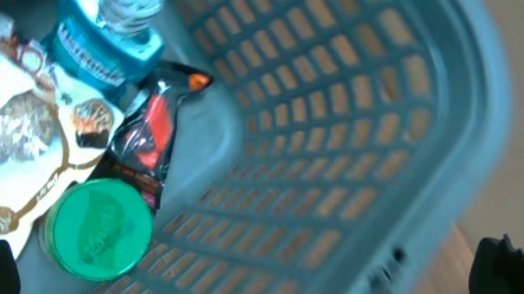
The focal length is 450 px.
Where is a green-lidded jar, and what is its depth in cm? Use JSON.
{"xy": [98, 220], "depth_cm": 29.8}
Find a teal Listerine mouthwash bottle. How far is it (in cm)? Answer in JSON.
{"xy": [108, 45], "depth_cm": 29.4}
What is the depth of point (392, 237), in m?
0.207
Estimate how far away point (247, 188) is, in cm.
35.9
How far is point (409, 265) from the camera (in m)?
0.198
